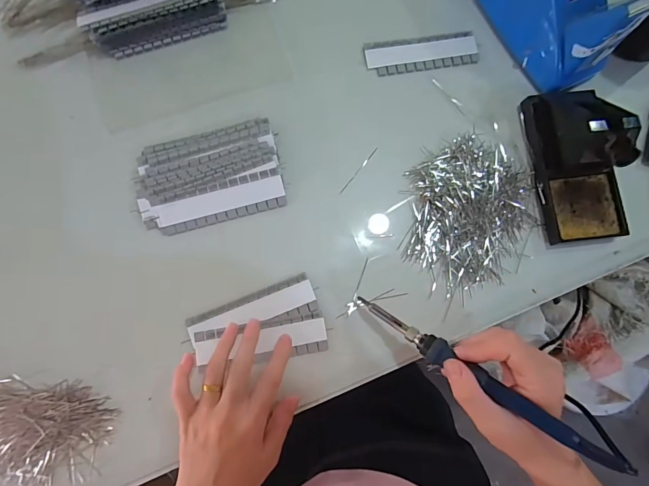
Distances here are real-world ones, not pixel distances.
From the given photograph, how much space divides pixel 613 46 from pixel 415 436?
457 mm

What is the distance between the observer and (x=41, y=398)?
34.0cm

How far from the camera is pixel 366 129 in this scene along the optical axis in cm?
39.5

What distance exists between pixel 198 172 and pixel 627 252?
1.477ft

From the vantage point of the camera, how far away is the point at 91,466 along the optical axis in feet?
1.08

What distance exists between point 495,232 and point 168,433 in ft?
1.24

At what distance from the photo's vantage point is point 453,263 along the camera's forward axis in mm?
373

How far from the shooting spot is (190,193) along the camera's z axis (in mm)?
367

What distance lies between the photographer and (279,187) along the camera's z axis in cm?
37.5

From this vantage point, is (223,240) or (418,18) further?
(418,18)

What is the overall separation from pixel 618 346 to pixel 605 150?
1.948 feet

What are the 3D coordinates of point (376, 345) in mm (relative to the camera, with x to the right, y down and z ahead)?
(52, 102, 364)

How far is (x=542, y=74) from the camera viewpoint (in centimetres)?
39.4

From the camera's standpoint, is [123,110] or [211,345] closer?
[211,345]

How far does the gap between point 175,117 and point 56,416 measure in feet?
1.02

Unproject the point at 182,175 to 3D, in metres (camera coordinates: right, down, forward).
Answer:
(-0.142, -0.068, 0.368)

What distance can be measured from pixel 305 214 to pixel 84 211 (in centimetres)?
22.7

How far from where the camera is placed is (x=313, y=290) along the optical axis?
364 millimetres

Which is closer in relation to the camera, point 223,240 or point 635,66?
point 223,240

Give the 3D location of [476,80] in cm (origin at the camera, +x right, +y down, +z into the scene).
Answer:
(16.9, -18.1, 40.8)

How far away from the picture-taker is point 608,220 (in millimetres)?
376
